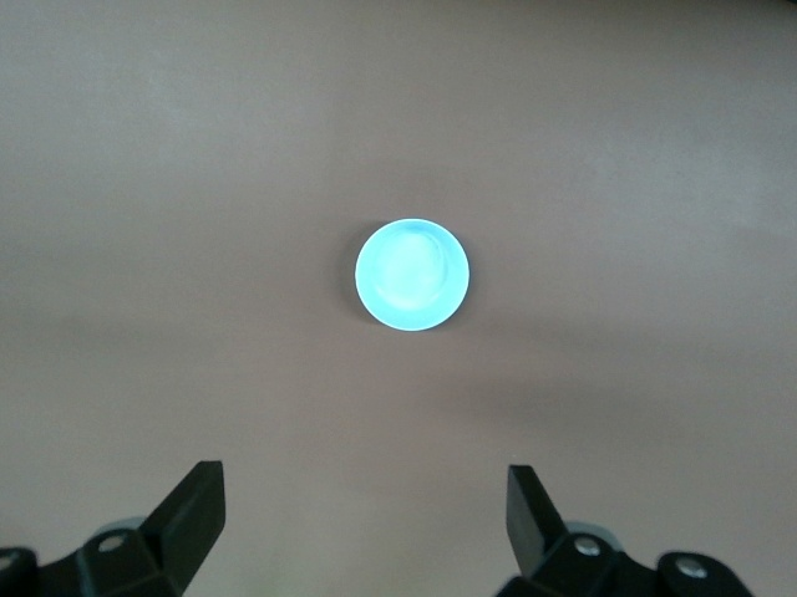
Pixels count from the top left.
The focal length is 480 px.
### Does the end effector need a leftward or rightward shift to align with the blue bowl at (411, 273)?
right

### How far above or below the gripper's pointing line is the blue bowl in the wrist camera image in mm? Number only. Use signs: + is up.
+46

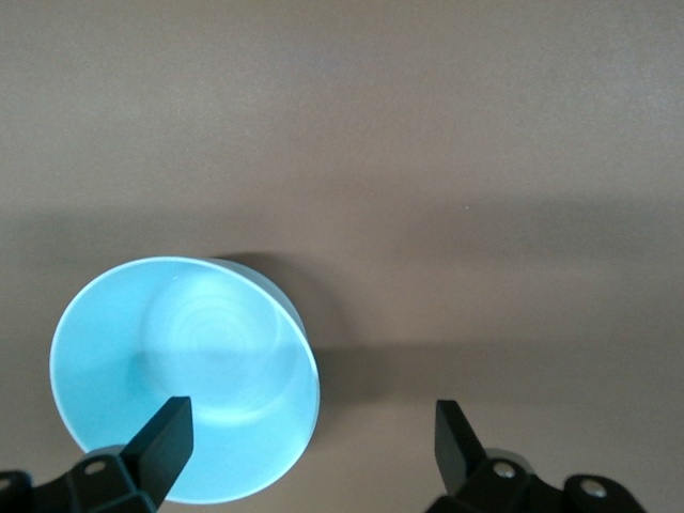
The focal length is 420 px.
### Does the end effector need a leftward or rightward shift to align with the blue bowl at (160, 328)?
left

### How far above or below the gripper's pointing line is the blue bowl in the wrist camera image in mm? Number only. Use signs: + is up.
+16

